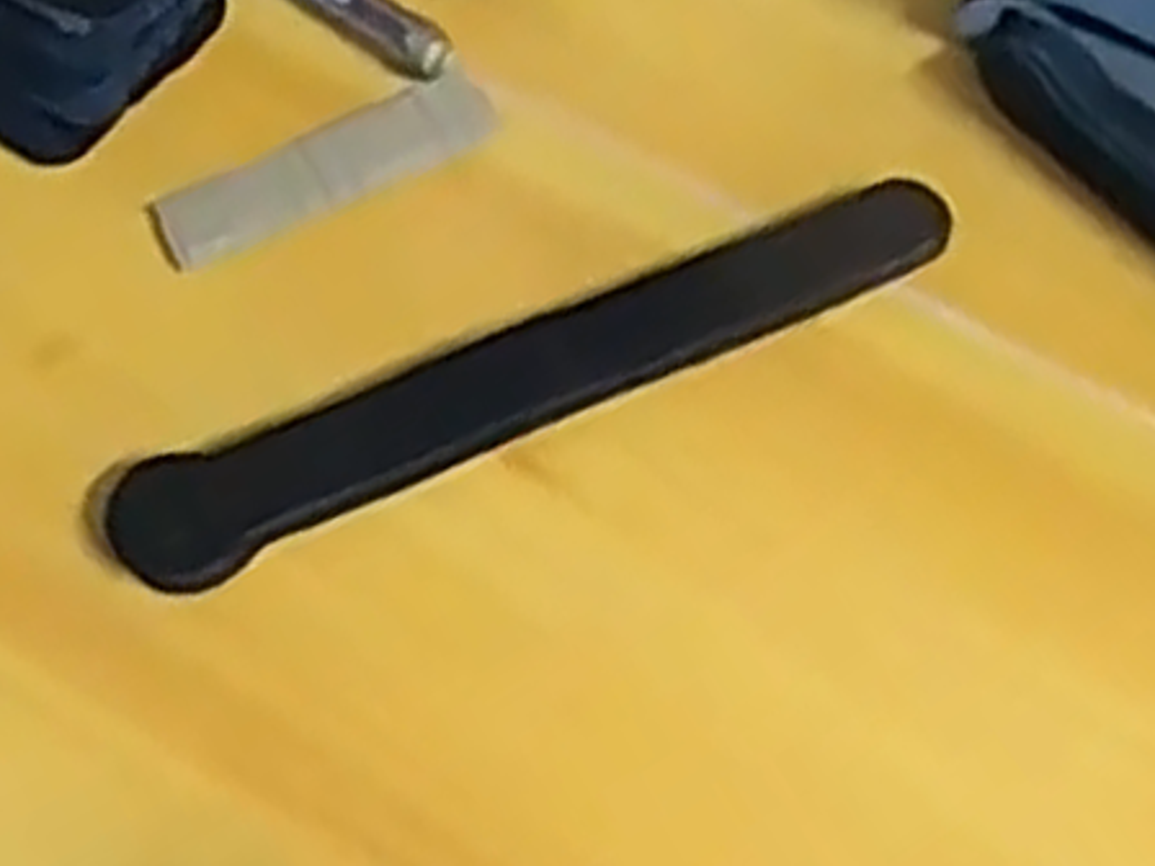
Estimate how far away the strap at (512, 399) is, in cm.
43.3
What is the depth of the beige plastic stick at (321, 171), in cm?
45.9
